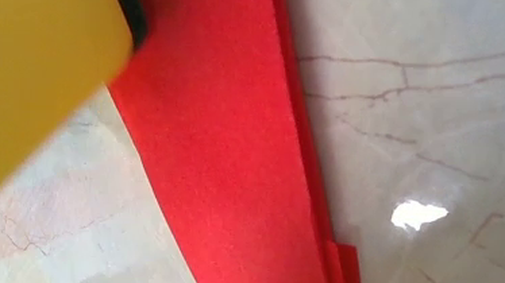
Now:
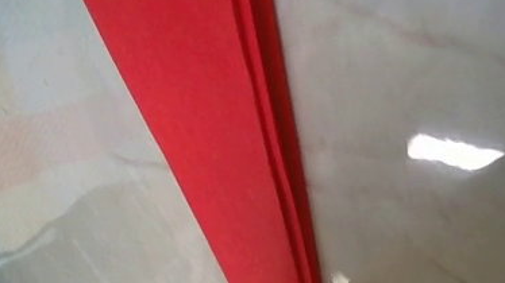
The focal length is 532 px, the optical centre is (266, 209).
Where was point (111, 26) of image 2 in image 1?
[192, 236]
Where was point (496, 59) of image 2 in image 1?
out of view
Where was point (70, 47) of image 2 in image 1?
[135, 230]
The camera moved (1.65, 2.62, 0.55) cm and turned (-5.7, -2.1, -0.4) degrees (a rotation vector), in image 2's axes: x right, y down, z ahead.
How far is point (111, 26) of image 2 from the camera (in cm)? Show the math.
In image 1: (192, 236)
Lens distortion: small
Corrected for the turn = (192, 236) rotated by (5.7, 2.1, 0.4) degrees = (212, 183)
Disparity in y = 183 - 26 = 157 px
Pixels from centre = 183 - 209 = -26 px
Depth = (focal length · move down - pixels from centre · move ahead) / disparity = (532 · 2.62 - (-26) · 0.55) / 157 = (1393.84 - (-14.3)) / 157 = 1408.14 / 157 = 9.0 cm
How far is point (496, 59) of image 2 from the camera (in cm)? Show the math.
In image 1: out of view, so can't triangulate
Estimated depth ≈ 4.5 cm
